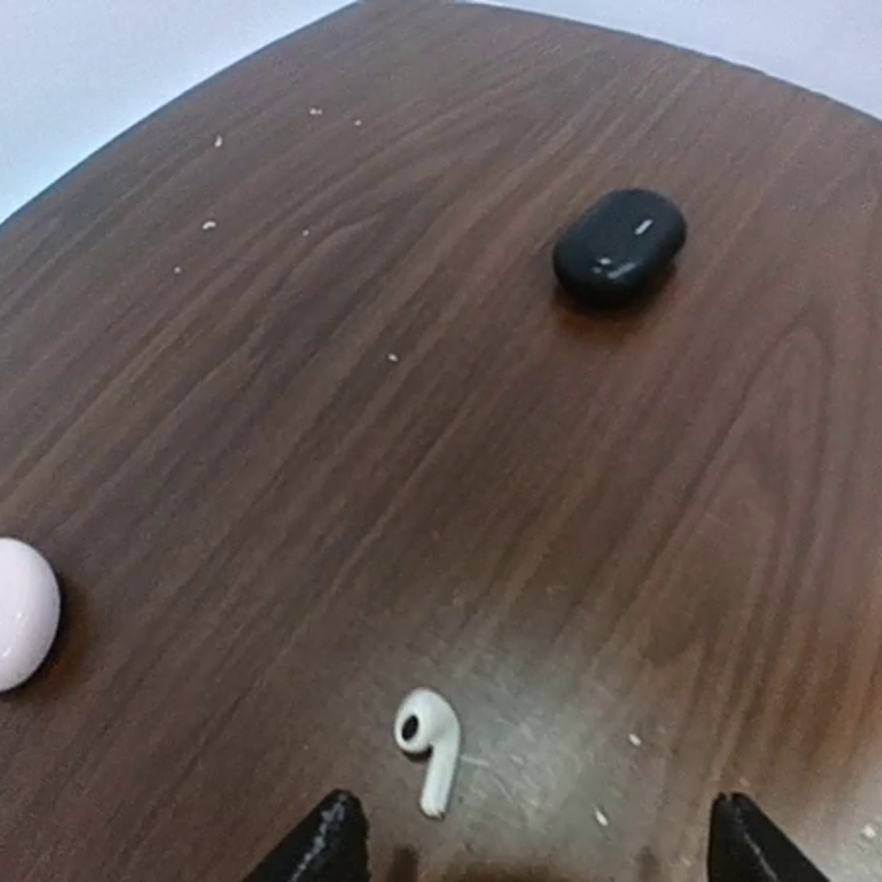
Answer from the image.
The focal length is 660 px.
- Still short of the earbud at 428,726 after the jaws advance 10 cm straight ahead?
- no
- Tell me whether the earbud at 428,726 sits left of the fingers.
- yes
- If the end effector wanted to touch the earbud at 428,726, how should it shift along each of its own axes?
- 2.7 cm to the left, 3.2 cm down, 5.5 cm forward
